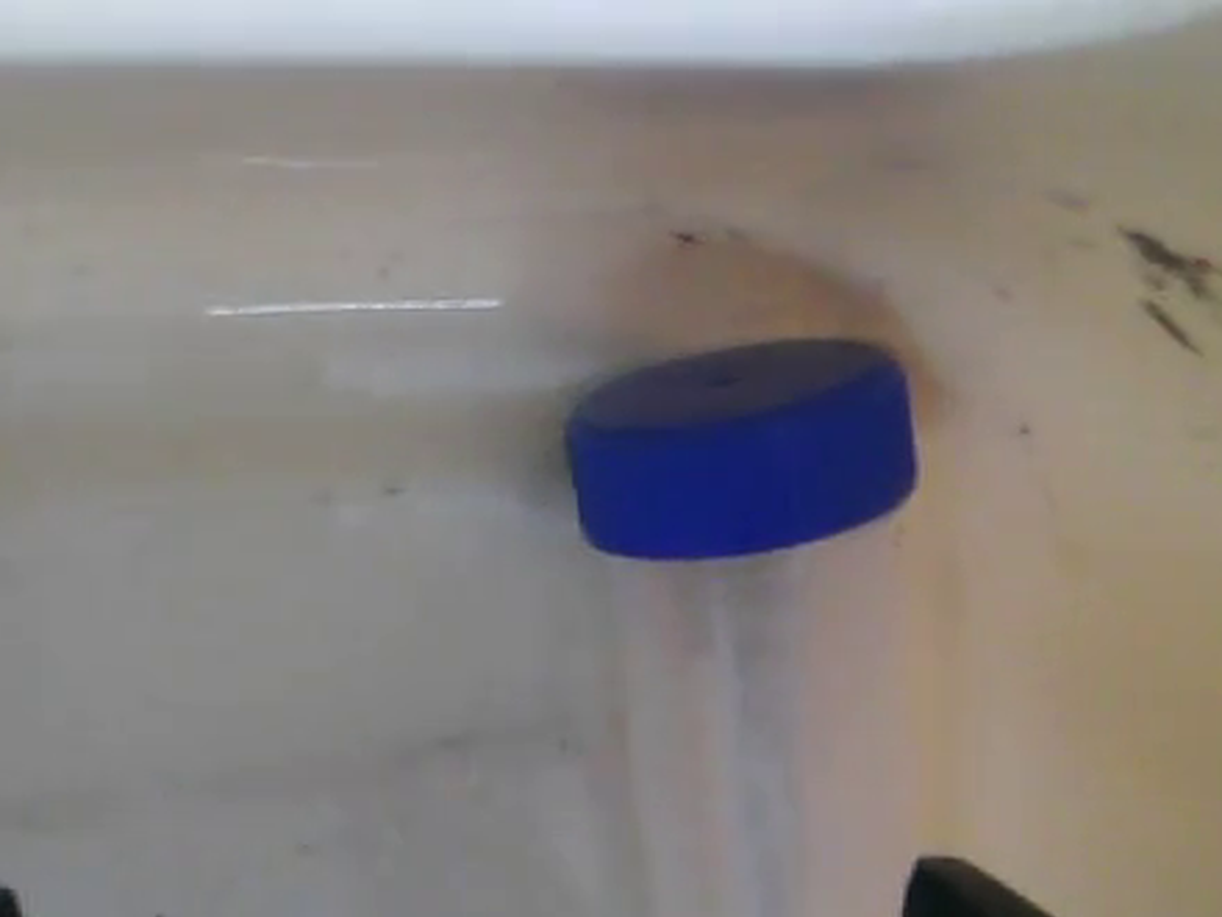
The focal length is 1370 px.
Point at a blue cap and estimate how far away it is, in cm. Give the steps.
Location: (745, 448)
Edge pixels: (573, 479), (912, 422)
Size in pixels = √((912 - 573)² + (479 - 422)²) = 344 px
Physical size ≈ 3.2 cm
Depth = focal length × physical size / size in pixels = 1370 × 3.2 / 344 = 12.7 cm
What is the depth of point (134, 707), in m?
0.148
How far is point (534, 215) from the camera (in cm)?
13.3
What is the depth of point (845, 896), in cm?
16.1
